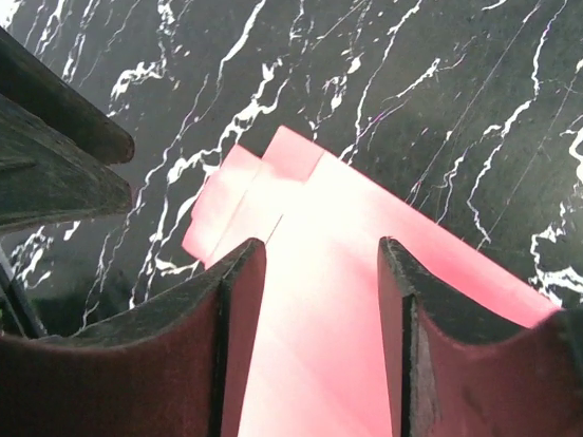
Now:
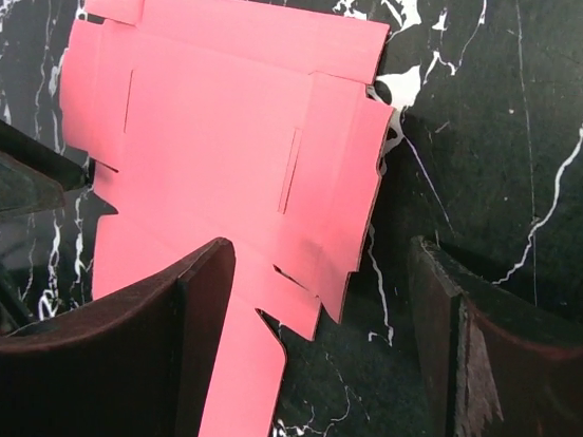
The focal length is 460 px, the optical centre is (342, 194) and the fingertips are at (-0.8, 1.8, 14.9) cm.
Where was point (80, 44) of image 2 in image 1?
[231, 169]
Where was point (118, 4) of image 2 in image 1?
[287, 154]
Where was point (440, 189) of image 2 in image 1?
out of view
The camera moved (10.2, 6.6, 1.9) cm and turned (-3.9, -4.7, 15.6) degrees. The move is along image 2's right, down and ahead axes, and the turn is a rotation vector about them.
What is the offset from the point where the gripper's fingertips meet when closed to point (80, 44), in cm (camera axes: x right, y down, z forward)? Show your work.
Match in image 1: (231, 169)
Lens distortion: small
Without the rotation = (231, 169) rotated by (3.9, 4.7, -15.6) degrees = (263, 164)
Parallax in x = 263 - 80 = 183 px
Pixels from centre = 263 - 342 = -79 px
Depth = (focal length * move right - pixels from centre * move ahead) / parallax = (460 * 10.2 - (-79) * 1.9) / 183 = (4692 - (-150.1)) / 183 = 4842.1 / 183 = 26.5 cm
Right of the camera ≈ -15.3 cm
Down from the camera ≈ -8.7 cm
Offset = (right, down, depth) - fingertips = (-15.3, -8.7, 26.5) - (-0.8, 1.8, 14.9) = (-14.5, -10.5, 11.6) cm
Between the fingers? no
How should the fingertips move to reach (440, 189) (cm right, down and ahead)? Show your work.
Match in image 1: out of view, so can't triangulate
Depth ≈ 14.8 cm
Right of the camera = (x - centre x) * depth / focal length = (440 - 342) * 14.8 / 460 = 3.2 cm
Down from the camera = (y - centre y) * depth / focal length = (189 - 194) * 14.8 / 460 = -0.2 cm
Offset = (right, down, depth) - fingertips = (3.2, -0.2, 14.8) - (-0.8, 1.8, 14.9) = (4.0, -2.0, -0.1) cm
Between the fingers? maybe
